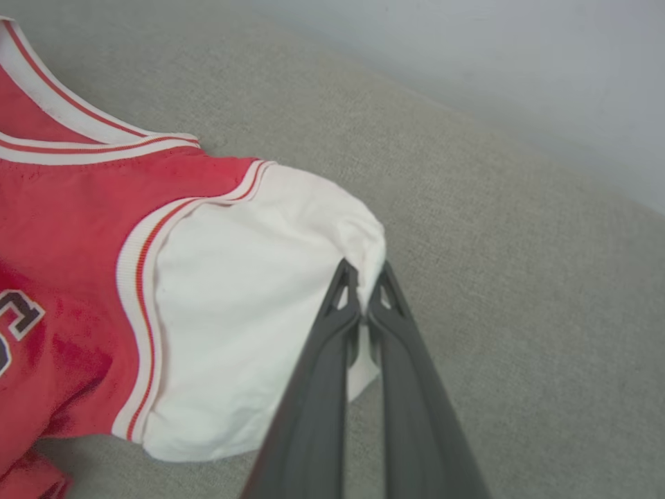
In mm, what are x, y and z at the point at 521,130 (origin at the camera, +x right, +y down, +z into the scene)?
(257, -162, 432)

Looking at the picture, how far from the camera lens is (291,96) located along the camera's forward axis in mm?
267

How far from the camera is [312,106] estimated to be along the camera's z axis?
265 millimetres

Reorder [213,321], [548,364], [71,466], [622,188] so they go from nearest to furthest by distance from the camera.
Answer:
1. [213,321]
2. [71,466]
3. [548,364]
4. [622,188]

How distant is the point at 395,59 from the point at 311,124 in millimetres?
268

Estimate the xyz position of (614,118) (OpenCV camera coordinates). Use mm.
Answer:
(327, -152, 355)

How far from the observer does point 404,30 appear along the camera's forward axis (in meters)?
0.406

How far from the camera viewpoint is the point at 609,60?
0.313 meters

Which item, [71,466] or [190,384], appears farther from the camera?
[71,466]

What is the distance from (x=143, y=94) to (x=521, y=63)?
0.385 m

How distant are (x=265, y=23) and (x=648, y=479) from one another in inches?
17.59

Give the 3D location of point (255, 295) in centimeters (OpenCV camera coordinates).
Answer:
(-3.1, 1.8, 13.9)

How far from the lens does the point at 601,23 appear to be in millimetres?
292

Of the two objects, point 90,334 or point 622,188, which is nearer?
point 90,334

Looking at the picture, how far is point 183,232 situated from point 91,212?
73mm

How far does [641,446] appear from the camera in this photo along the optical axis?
18.6cm

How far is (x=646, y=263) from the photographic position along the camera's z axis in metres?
0.232

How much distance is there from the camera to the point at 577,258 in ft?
0.746

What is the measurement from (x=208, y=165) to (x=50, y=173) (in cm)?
9.1

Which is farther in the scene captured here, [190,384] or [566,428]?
[566,428]

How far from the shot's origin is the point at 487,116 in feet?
1.451

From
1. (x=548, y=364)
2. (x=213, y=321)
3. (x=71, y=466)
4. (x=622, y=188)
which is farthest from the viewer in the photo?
(x=622, y=188)

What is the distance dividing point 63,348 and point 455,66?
46.6 centimetres
